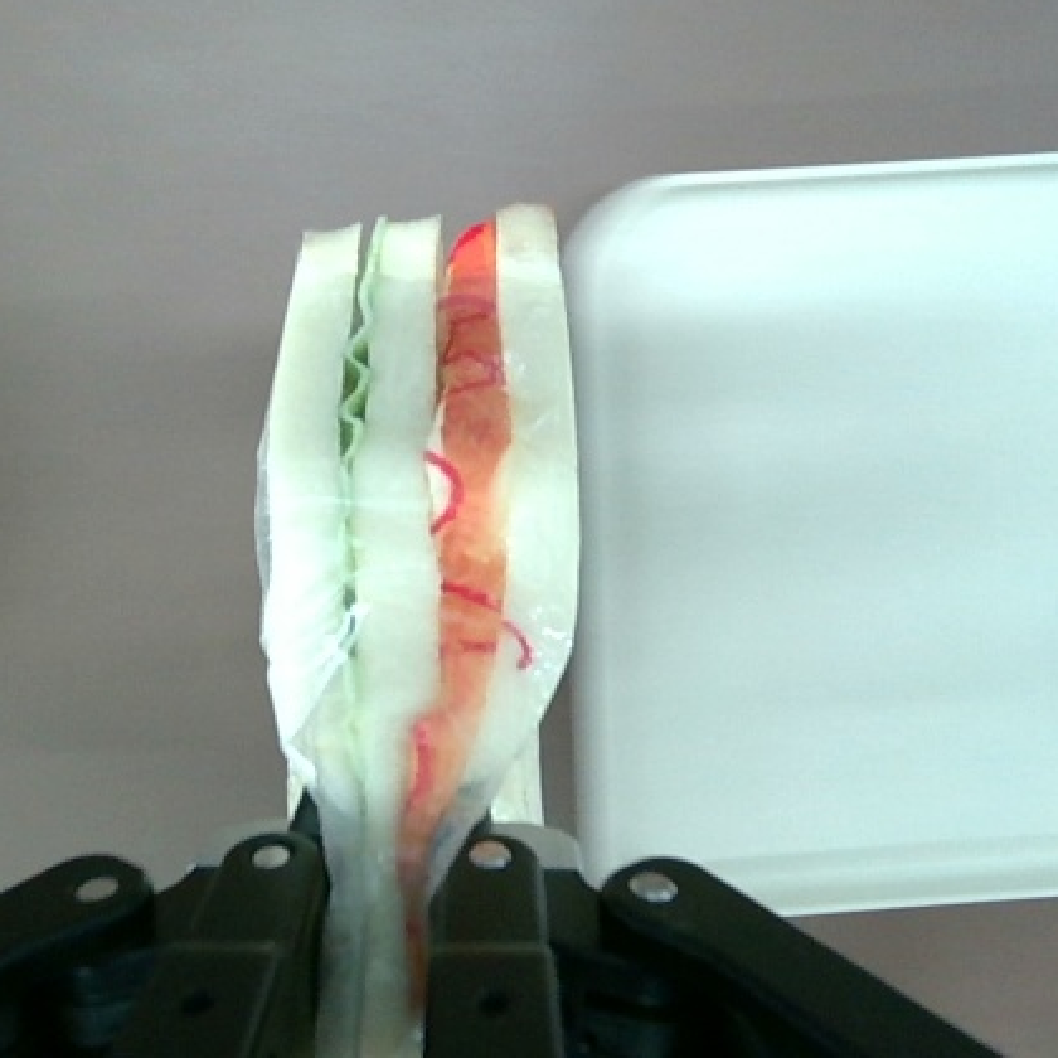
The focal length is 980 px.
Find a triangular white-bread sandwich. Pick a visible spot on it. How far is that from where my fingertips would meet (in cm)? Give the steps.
Where the fingertips would meet: pixel (410, 779), depth ~ 16.3 cm
Triangular white-bread sandwich: pixel (416, 467), depth ~ 14.1 cm
Ahead = object depth - fingertip depth = 14.1 - 16.3 = -2.2 cm
Right of the fingertips ~ 0.3 cm
Down from the fingertips ~ -5.2 cm
Straight-line distance = sqrt(ahead**2 + right**2 + down**2) = sqrt((-2.2)**2 + 0.3**2 + (-5.2)**2) = 5.7 cm
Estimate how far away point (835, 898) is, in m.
0.37
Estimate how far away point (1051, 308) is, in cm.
30.8
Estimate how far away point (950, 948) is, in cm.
38.0
